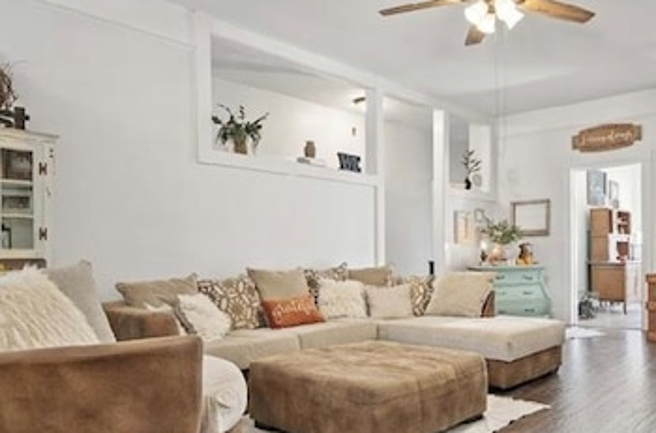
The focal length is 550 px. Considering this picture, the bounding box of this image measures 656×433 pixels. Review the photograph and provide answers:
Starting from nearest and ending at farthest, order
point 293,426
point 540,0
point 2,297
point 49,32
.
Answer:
point 2,297
point 293,426
point 540,0
point 49,32

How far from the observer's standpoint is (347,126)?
7.37 meters

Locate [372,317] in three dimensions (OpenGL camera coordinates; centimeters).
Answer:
(40, -89, -473)

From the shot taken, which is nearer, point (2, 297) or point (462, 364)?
point (2, 297)

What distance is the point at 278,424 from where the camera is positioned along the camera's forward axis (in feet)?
9.30

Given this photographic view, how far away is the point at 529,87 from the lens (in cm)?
643

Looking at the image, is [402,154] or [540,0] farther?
[402,154]

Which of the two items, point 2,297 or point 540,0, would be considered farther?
point 540,0

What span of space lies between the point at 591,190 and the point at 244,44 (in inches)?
234

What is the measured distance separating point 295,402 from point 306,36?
3.54 m

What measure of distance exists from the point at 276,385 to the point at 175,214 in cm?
214

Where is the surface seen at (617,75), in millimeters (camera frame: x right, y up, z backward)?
(3223, 1560, -5905)

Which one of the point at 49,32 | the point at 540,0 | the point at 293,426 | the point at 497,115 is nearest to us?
the point at 293,426

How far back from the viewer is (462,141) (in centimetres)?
886

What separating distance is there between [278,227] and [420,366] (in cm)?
274

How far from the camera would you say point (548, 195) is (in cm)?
728

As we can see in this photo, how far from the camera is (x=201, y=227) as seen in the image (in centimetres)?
473

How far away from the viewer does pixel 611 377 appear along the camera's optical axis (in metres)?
3.88

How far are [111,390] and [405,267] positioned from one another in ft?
21.0

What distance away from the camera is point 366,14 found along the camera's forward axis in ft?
15.3

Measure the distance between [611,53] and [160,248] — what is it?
4530 mm

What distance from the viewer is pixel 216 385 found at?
2.20 meters

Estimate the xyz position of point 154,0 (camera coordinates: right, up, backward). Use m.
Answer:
(-1.27, 1.60, -4.58)
